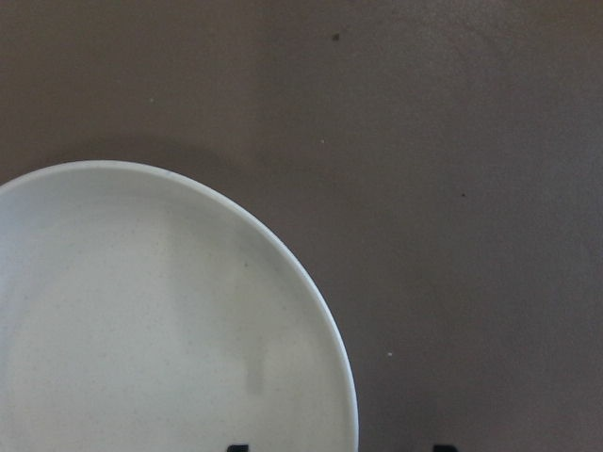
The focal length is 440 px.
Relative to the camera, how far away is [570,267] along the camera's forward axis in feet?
0.56

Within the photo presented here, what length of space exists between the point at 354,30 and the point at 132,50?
0.313 feet

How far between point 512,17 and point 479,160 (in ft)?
0.19

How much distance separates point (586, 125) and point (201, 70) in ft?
0.51

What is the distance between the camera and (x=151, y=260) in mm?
185

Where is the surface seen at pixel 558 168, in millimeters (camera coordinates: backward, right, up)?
(-169, 99, 22)

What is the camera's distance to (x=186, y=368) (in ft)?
0.61

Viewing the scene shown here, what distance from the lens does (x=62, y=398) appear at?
19.5cm

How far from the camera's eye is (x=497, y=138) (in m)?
0.17

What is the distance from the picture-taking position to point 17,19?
19.4cm

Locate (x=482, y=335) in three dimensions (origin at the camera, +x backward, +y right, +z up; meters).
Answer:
(-0.175, 0.072, -0.045)

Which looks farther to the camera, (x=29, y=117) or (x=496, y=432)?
(x=29, y=117)

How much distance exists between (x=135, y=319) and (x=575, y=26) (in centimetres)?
21.3

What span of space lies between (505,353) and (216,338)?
0.385ft

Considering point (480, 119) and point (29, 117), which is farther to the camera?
point (29, 117)

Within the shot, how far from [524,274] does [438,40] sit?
99 mm

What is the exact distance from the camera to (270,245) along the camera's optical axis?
0.570ft

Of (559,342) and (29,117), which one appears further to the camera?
(29,117)

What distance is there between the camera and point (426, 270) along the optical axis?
0.18 metres

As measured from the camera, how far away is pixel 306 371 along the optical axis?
17.5 cm

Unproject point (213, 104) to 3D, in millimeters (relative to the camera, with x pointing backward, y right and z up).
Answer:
(-184, -38, 51)
